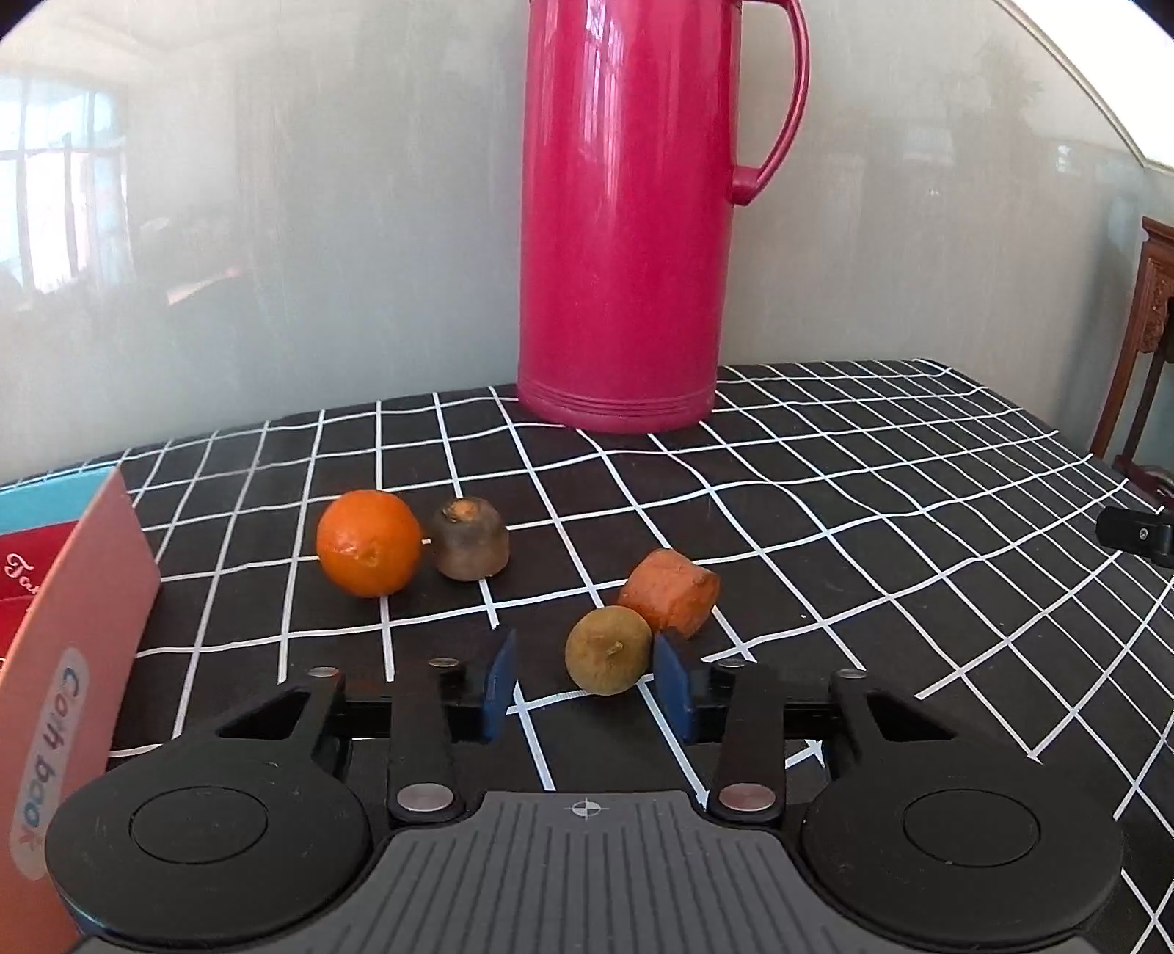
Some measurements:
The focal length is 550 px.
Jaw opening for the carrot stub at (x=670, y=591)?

I'd estimate 3.0 cm.

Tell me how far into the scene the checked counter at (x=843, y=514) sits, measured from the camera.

The camera is 25.6 cm from the checked counter at (x=843, y=514).

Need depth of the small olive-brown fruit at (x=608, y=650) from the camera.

Close to 15.5 cm.

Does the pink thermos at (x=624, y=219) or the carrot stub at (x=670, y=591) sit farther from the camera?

The more distant is the pink thermos.

